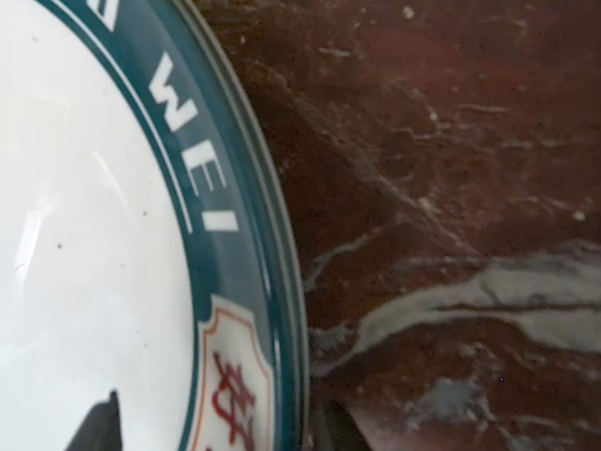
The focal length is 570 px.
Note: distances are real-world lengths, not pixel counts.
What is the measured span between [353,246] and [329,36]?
0.041 metres

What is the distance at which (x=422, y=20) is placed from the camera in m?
0.109

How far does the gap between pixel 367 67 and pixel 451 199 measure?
29mm

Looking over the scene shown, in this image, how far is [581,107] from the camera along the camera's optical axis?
107 millimetres

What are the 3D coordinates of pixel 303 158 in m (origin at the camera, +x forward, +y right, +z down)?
(0.122, 0.000, -0.014)

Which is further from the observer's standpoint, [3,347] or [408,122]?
[3,347]

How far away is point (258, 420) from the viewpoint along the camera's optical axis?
0.353 ft

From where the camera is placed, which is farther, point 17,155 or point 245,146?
point 17,155

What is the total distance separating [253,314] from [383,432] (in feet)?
0.148

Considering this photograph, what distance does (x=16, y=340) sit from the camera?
0.467ft

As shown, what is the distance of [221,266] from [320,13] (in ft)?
0.168

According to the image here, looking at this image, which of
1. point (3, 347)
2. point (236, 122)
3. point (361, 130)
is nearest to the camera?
point (236, 122)

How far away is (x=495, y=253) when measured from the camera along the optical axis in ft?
0.384

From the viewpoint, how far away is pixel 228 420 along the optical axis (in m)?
0.115

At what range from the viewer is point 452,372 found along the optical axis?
125mm

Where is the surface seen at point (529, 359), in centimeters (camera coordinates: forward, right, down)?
(12.0, 4.1, 2.2)

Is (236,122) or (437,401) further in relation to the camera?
(437,401)

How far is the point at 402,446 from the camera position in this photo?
13.2cm

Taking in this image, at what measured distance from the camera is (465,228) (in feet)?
0.385

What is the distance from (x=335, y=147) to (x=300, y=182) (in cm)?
1.1

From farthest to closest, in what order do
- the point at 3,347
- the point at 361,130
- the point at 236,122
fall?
the point at 3,347 > the point at 361,130 > the point at 236,122

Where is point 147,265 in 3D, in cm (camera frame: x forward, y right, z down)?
(12.5, -3.4, 0.8)

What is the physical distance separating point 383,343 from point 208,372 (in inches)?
1.42
